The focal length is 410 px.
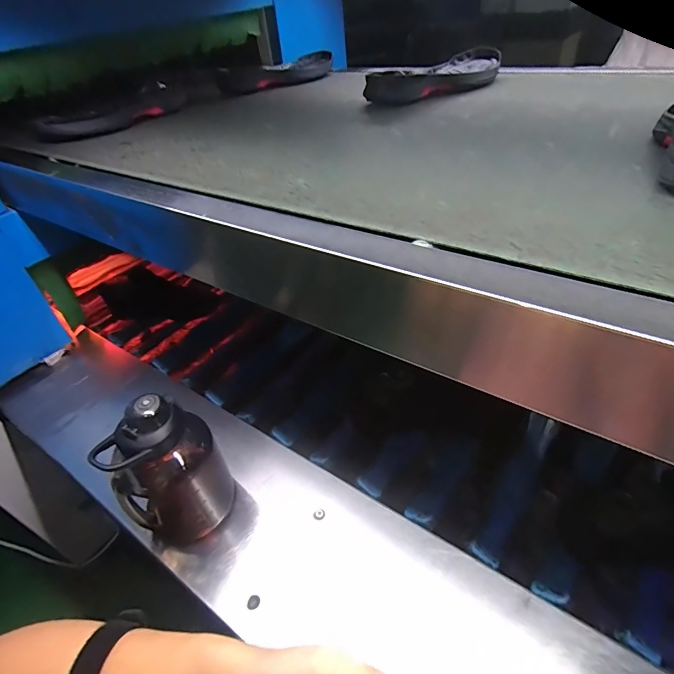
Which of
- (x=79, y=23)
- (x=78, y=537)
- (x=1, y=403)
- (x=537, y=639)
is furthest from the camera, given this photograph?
(x=78, y=537)

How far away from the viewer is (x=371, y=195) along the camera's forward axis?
1.457 feet

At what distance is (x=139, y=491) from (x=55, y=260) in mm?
604

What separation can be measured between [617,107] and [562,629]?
2.242ft

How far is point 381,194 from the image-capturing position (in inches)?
17.58

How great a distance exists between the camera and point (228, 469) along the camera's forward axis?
682mm

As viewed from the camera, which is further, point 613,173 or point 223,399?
point 223,399

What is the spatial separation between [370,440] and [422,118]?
0.56 metres

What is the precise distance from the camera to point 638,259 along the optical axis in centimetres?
30.3

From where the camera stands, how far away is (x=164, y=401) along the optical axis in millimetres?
530

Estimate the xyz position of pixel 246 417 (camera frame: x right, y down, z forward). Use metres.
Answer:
(-0.179, 0.159, 0.824)

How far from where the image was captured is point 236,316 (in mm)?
1096

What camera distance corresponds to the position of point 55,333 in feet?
4.58

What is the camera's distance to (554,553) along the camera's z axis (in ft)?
1.97

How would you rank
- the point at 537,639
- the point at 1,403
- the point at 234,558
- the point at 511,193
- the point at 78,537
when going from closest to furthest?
the point at 511,193, the point at 537,639, the point at 234,558, the point at 1,403, the point at 78,537

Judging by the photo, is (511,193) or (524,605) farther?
(524,605)

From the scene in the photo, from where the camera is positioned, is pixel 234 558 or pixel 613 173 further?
pixel 234 558

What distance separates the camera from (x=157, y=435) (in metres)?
0.50

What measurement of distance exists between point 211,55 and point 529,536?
1.35m

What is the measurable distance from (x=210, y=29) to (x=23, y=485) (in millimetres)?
1240

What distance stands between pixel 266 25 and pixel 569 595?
4.705ft

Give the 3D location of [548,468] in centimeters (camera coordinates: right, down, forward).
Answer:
(37.1, 23.2, 72.9)

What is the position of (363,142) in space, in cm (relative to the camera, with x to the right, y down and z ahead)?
(3.7, -27.7, 58.9)
